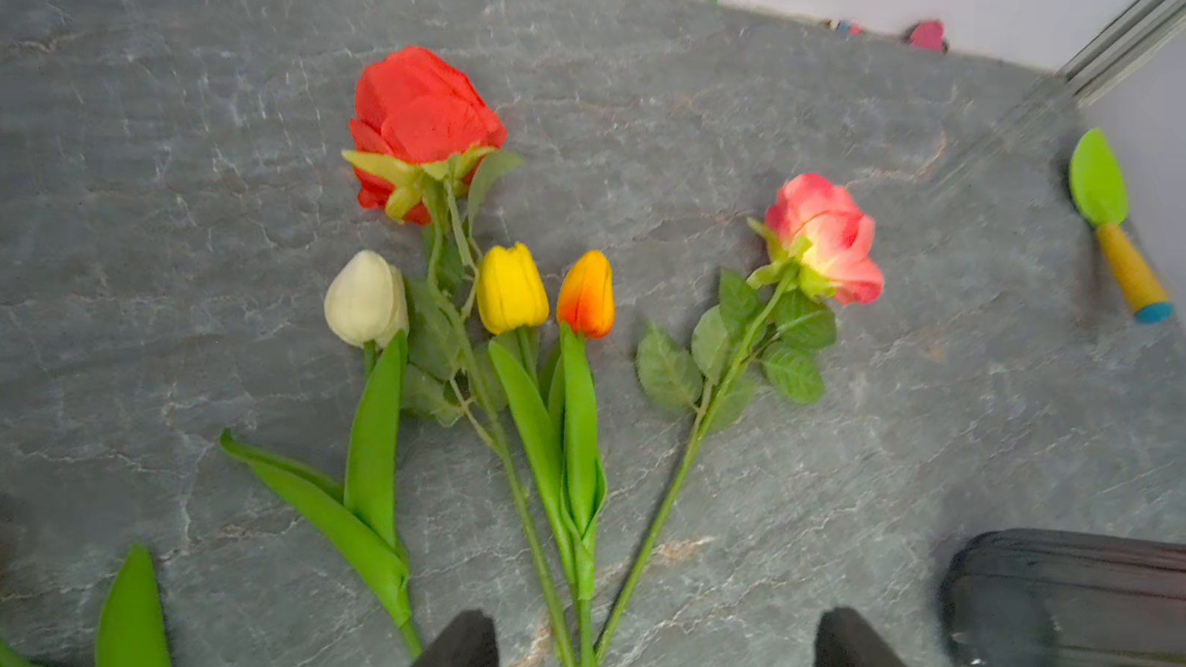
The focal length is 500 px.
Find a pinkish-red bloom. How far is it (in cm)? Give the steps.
Position in the image: (813, 212)
Edges: (782, 187), (882, 287)
Apparent size = sqrt((882 - 782)^2 + (287 - 187)^2) = 141 px
Physical size ≈ 8.8 cm
Distance = focal length * physical size / apparent size = 500 * 8.8 / 141 = 31.2 cm
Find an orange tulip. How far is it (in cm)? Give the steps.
Position in the image: (585, 298)
Edges: (586, 253), (586, 336)
Apparent size = 336 - 253 = 83 px
Physical size ≈ 4.4 cm
Distance = focal length * physical size / apparent size = 500 * 4.4 / 83 = 26.5 cm
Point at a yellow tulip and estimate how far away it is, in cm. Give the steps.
Position in the image: (511, 286)
Edges: (500, 247), (518, 327)
Apparent size = sqrt((518 - 500)^2 + (327 - 247)^2) = 82 px
Physical size ≈ 4.1 cm
Distance = focal length * physical size / apparent size = 500 * 4.1 / 82 = 25.0 cm
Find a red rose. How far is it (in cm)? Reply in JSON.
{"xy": [422, 113], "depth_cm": 25.9}
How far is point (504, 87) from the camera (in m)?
0.341
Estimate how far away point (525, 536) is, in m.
0.242
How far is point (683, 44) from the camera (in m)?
0.404
